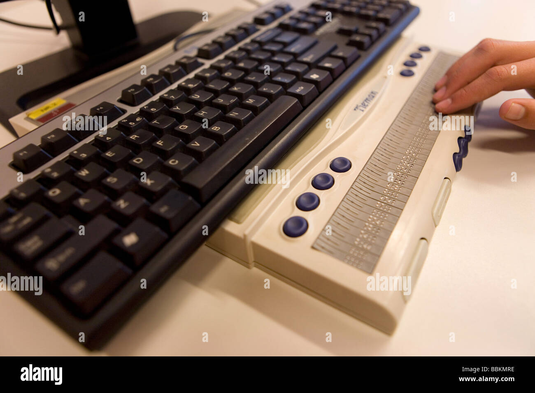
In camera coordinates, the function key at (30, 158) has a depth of 0.246 metres.
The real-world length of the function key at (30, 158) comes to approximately 0.020 metres.
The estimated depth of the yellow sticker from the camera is 0.316 metres.
